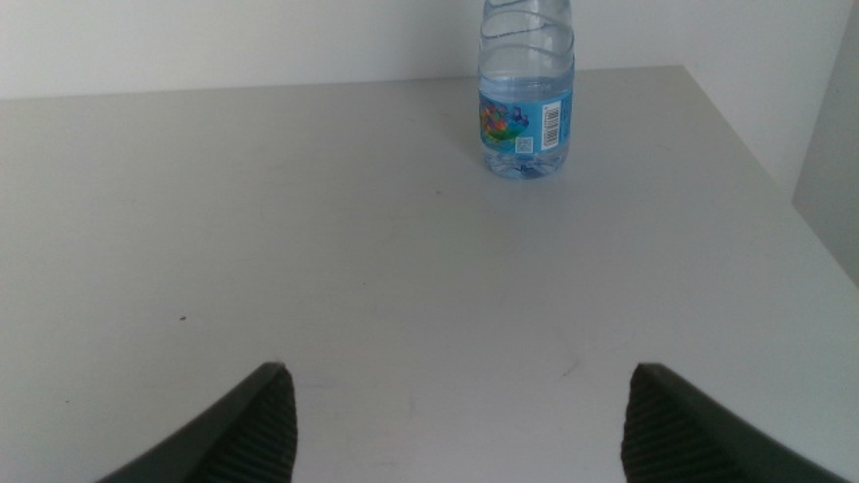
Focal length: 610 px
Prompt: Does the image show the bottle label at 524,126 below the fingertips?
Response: nope

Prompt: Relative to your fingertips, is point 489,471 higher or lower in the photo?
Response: lower

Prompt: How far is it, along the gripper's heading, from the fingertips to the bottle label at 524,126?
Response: 32.9 cm

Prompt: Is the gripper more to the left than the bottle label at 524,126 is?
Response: yep

